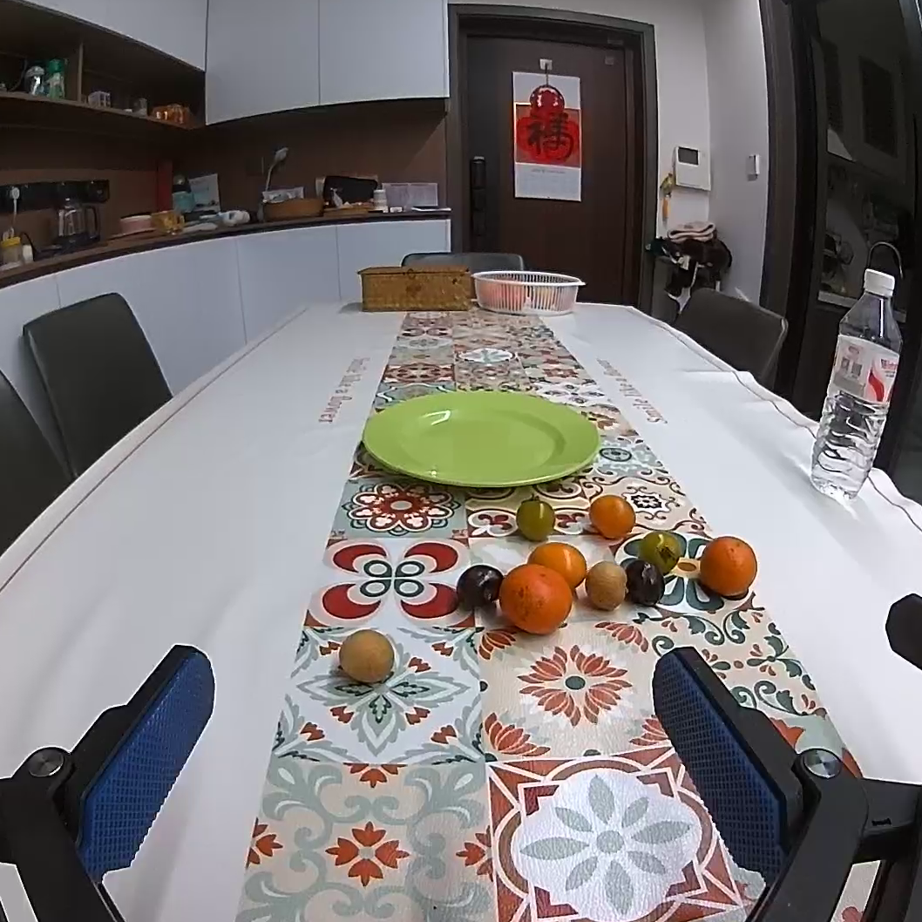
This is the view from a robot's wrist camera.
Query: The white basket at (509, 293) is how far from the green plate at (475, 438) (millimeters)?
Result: That's roughly 758mm.
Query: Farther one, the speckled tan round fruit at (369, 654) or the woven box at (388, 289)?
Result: the woven box
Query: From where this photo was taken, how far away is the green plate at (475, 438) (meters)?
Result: Close to 0.52m.
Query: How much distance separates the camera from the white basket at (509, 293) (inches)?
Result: About 45in.
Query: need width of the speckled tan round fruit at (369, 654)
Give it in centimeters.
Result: It measures about 3cm.
